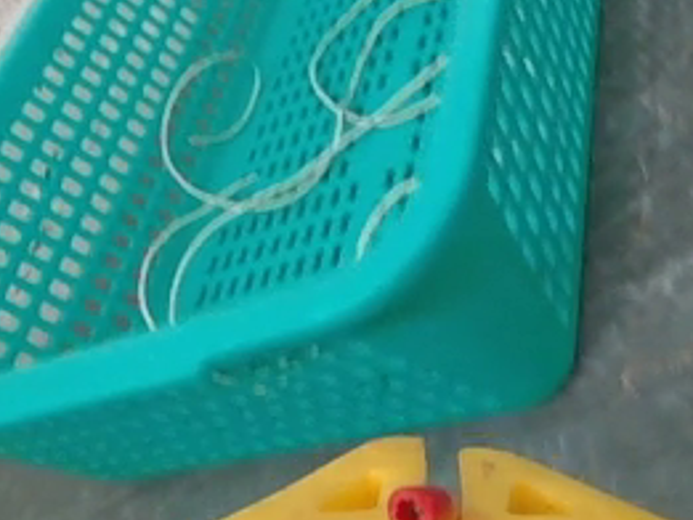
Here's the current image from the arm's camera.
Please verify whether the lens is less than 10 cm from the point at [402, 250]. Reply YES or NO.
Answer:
NO
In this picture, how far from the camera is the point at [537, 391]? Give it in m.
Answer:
0.282 m
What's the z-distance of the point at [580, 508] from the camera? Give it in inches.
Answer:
3.2 in
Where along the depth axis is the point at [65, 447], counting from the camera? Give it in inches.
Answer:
13.5 in
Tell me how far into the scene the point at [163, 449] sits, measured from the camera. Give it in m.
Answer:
0.342 m
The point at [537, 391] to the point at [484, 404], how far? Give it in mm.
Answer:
15 mm
